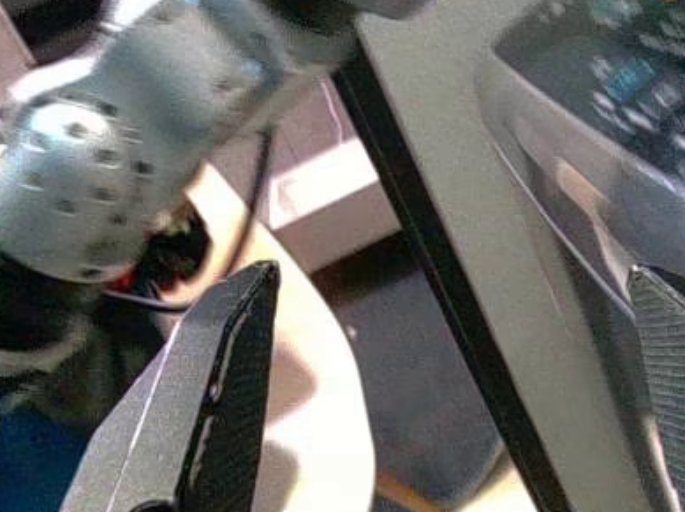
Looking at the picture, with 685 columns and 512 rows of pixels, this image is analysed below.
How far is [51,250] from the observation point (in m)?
0.22

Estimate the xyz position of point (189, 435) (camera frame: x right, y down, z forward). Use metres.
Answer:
(-0.016, 0.018, 0.077)

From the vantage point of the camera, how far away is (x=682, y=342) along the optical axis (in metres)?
0.09

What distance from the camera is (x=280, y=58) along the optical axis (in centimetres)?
18.4

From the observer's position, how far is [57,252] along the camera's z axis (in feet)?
0.72

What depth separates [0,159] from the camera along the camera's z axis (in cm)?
21.4

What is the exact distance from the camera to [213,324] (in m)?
0.09

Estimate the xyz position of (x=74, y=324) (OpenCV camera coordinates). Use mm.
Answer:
(-87, 22, 243)

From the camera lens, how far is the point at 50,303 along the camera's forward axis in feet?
0.76

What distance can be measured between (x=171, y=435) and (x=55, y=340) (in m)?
0.18

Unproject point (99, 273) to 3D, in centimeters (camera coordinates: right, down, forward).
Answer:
(-7.5, 0.5, 23.0)

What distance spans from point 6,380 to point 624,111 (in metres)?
0.25

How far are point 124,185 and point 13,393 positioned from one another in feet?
0.30

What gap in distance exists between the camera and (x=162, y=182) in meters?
0.21

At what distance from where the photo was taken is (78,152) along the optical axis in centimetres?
19.9
